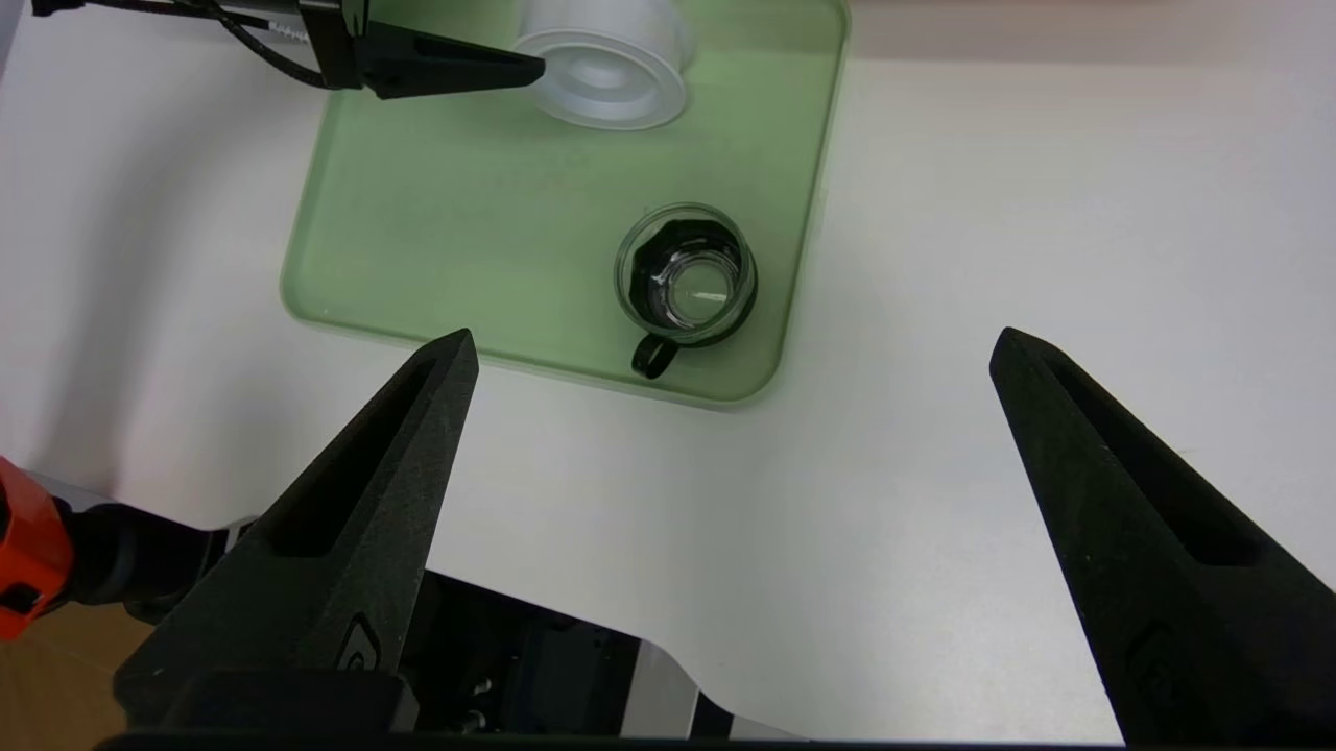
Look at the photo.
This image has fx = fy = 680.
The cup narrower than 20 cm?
Yes
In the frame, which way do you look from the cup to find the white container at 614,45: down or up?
Up
